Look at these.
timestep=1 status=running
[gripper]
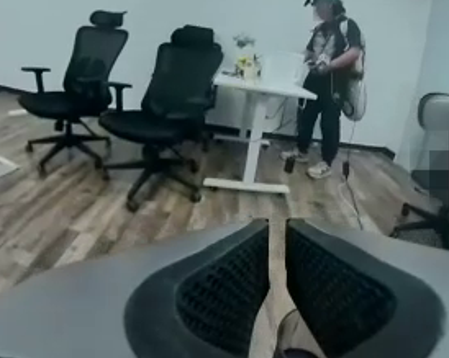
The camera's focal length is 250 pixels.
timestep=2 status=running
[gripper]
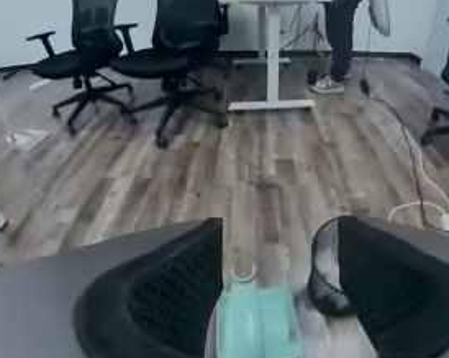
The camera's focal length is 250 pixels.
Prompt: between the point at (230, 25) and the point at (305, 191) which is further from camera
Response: The point at (230, 25)

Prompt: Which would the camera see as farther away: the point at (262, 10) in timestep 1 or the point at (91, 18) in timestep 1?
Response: The point at (262, 10) in timestep 1

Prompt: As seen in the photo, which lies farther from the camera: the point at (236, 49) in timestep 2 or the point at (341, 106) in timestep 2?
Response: The point at (236, 49) in timestep 2

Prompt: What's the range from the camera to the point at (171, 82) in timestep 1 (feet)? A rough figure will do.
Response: 6 feet

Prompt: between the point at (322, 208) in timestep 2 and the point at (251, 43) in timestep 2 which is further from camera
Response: The point at (251, 43) in timestep 2

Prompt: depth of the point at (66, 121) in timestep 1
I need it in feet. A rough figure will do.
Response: 6 feet

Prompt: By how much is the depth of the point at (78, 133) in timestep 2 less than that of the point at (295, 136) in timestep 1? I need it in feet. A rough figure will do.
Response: 4 feet

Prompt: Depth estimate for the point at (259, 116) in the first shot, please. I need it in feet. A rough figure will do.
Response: 5 feet

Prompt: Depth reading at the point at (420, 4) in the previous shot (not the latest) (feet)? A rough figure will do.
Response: 6 feet

